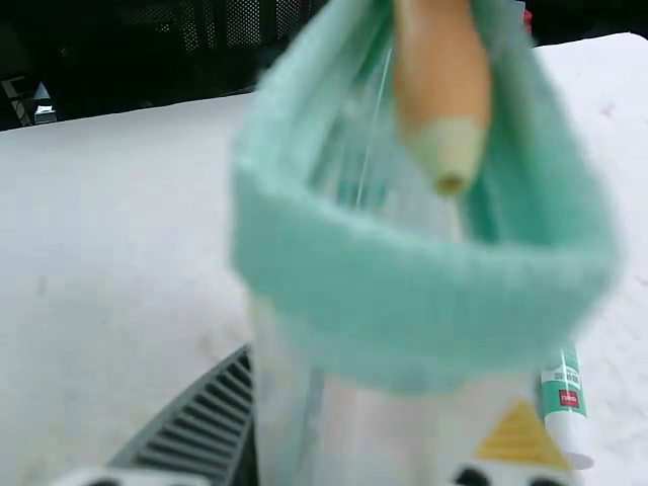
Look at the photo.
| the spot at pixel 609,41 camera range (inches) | 23 |
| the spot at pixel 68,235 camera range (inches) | 13 |
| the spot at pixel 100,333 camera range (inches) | 11 |
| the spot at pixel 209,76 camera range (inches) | 23 |
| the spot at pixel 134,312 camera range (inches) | 11 |
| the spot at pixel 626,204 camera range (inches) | 14 |
